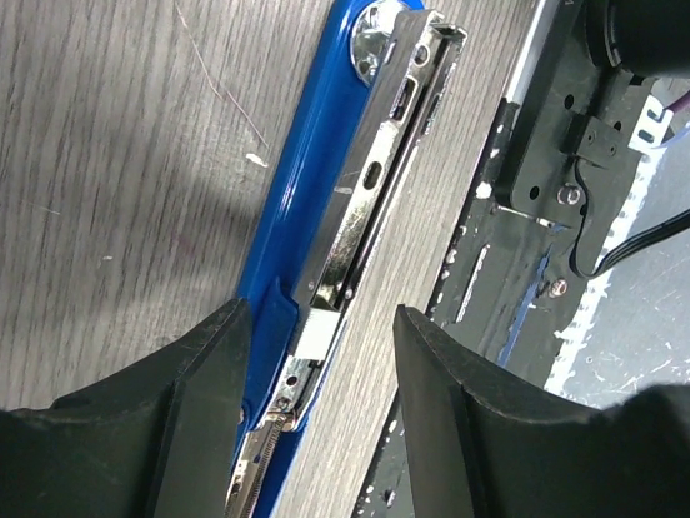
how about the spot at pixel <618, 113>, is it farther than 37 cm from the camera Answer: no
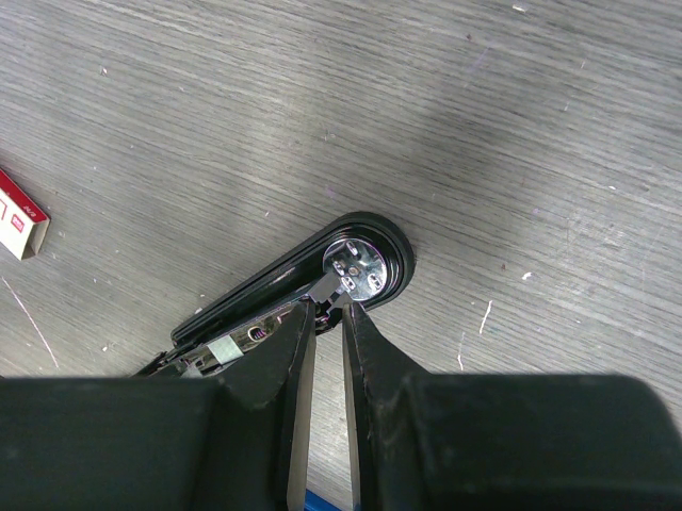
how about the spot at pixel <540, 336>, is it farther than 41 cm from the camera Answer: no
